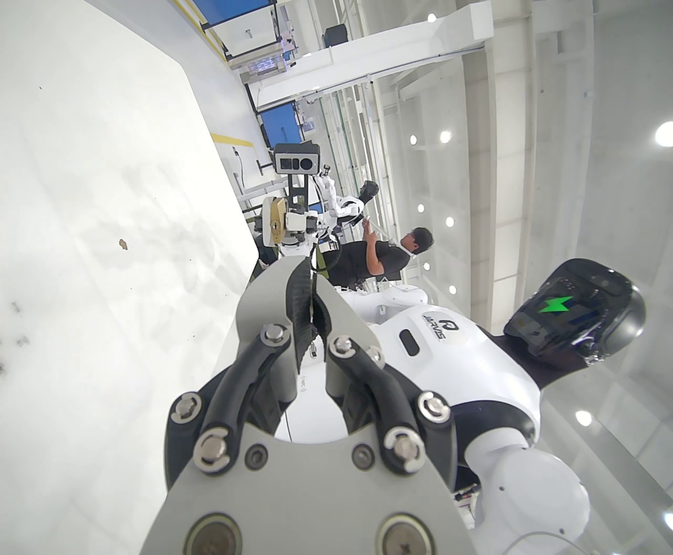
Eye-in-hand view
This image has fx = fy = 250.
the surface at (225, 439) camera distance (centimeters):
6
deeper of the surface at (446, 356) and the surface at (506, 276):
surface at (506, 276)
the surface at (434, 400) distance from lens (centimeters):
7
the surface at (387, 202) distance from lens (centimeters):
596
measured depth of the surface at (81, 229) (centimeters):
26
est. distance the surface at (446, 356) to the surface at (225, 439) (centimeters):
43
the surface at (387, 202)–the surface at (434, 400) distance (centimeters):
638
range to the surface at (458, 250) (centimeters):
484
